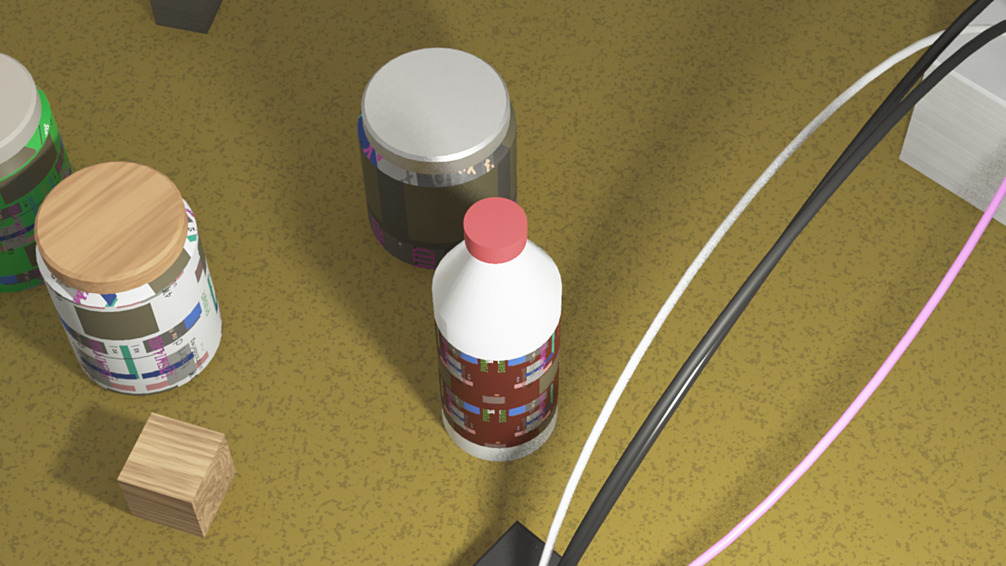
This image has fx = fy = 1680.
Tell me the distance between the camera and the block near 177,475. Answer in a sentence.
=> The camera sees the block near 177,475 at a depth of 34.4 in.
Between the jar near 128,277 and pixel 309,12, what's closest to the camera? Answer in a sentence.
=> Depth-wise, of the jar near 128,277 and pixel 309,12, the nearer is the jar near 128,277.
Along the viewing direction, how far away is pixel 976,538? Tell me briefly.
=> Along the camera's viewing axis, pixel 976,538 is 35.3 in out.
